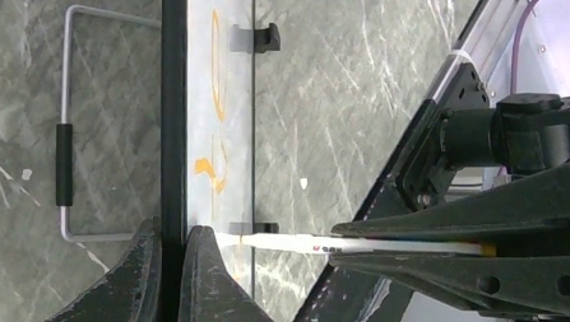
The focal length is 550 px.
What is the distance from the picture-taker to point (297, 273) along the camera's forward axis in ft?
1.59

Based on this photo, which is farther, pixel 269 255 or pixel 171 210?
pixel 269 255

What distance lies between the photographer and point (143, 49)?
380 mm

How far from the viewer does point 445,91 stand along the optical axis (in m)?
0.65

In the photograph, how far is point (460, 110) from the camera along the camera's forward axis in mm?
622

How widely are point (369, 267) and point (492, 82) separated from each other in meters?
0.53

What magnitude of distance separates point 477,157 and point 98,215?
0.41 meters

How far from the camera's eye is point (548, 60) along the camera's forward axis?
852 mm

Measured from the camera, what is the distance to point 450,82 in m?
0.66

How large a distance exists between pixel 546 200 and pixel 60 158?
0.868ft

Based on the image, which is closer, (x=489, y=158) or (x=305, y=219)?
(x=305, y=219)

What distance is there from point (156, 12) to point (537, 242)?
0.28 metres

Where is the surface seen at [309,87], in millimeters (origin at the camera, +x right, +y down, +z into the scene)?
(19, -66, 500)

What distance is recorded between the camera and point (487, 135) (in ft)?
1.91

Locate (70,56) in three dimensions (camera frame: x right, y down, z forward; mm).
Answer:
(-139, -68, 341)

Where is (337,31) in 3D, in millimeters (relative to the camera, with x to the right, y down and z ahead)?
(46, -121, 528)

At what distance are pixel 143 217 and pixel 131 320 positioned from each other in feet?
1.01

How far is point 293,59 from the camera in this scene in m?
0.49

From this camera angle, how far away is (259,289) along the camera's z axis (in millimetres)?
453

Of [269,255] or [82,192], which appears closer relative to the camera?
[82,192]

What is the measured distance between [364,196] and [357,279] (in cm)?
8.0

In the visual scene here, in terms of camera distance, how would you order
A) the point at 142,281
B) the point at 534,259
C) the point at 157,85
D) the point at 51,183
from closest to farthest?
the point at 142,281
the point at 534,259
the point at 51,183
the point at 157,85

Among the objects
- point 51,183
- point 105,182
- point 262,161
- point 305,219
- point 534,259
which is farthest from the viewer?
point 305,219
